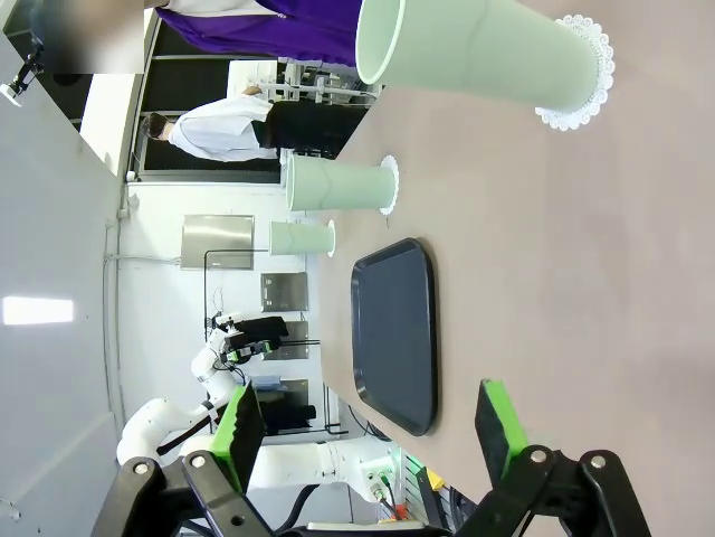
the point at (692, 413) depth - 17 centimeters
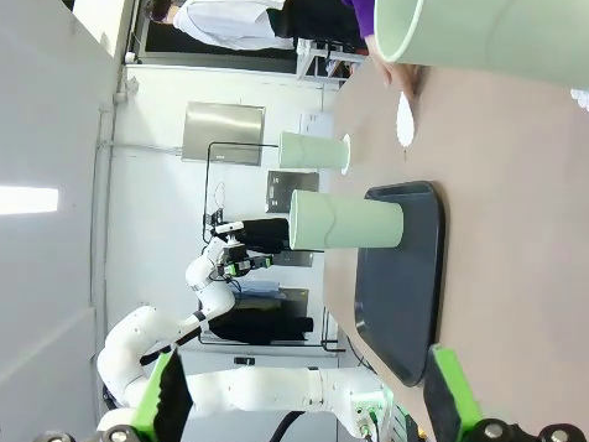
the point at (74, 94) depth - 344 centimeters
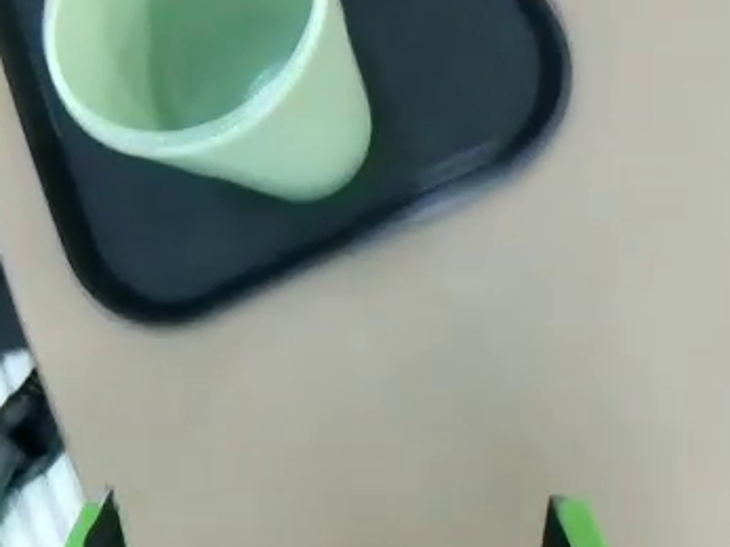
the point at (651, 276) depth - 33 centimeters
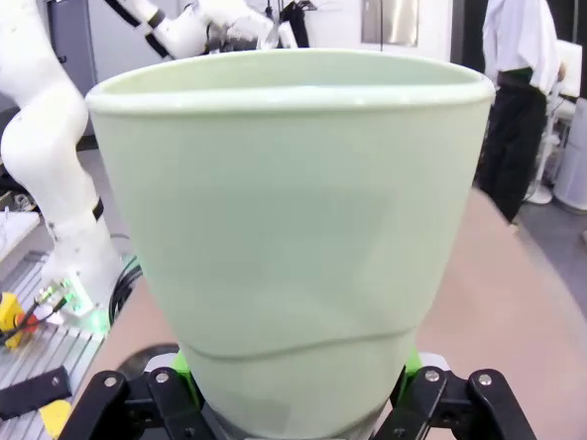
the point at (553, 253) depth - 182 centimeters
